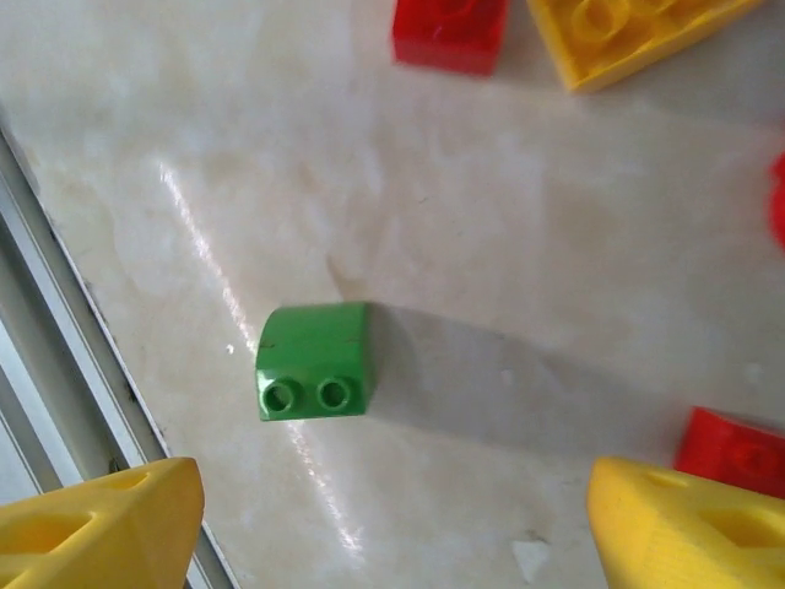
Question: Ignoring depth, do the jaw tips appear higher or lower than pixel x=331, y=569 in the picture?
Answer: Higher

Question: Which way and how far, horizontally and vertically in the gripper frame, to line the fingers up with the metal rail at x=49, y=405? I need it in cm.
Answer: 12.7 cm left, 3.9 cm down

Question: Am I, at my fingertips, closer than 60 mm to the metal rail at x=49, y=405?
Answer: No

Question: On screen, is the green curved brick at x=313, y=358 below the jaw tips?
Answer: No

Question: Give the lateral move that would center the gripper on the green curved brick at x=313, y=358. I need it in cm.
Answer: 2.3 cm left

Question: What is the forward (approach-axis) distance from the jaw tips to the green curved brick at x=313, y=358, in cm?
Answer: 4.8 cm

